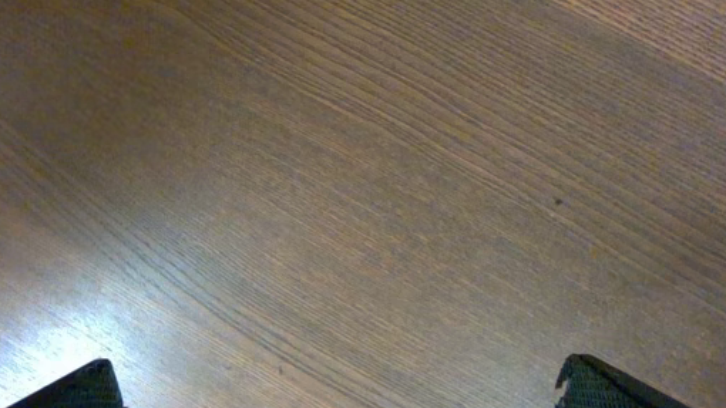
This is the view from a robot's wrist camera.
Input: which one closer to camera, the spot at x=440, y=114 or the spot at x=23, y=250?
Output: the spot at x=440, y=114
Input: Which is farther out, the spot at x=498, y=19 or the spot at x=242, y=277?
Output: the spot at x=242, y=277
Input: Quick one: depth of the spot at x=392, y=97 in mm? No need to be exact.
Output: 275 millimetres
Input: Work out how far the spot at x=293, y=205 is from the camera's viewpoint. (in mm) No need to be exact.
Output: 293 millimetres
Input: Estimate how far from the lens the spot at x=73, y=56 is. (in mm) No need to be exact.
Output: 304 millimetres
